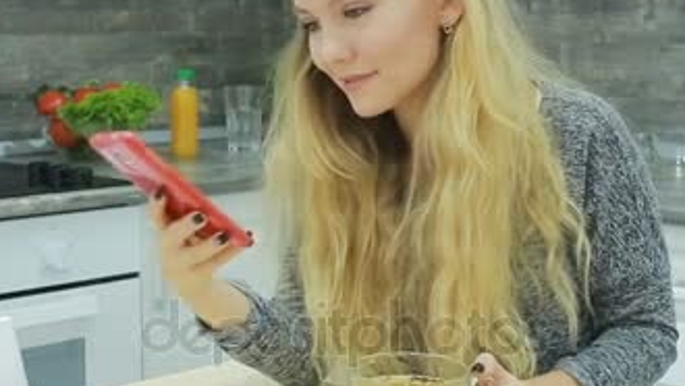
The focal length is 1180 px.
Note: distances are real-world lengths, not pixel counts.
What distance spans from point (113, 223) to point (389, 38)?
1258 mm

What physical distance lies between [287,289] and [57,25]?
1688 mm

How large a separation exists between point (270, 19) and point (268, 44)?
0.07 meters

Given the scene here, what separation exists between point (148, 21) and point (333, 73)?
191cm

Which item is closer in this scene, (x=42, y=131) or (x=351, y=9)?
(x=351, y=9)

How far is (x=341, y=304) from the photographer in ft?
4.55

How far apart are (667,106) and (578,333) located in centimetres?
161

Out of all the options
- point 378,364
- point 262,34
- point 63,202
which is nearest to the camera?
point 378,364

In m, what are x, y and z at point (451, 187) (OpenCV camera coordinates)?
(0.12, -0.01, 1.30)

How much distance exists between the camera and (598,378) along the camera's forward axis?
125 cm

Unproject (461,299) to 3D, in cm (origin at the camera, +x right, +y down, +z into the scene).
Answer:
(13, 12, 130)

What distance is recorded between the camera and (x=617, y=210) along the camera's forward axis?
136 cm

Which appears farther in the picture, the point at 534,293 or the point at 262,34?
the point at 262,34

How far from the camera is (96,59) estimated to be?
2.99 m

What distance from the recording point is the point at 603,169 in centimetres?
137

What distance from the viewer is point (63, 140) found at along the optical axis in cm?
275

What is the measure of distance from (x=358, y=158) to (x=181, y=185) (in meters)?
0.40

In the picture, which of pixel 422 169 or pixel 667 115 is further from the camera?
pixel 667 115

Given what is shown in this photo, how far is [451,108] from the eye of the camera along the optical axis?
131 centimetres

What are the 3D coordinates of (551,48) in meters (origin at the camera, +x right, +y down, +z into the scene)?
(0.55, -0.38, 3.09)

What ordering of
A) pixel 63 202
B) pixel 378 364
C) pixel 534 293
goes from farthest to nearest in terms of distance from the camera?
pixel 63 202
pixel 534 293
pixel 378 364

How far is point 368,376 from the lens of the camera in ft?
3.52

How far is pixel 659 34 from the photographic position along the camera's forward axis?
284 cm
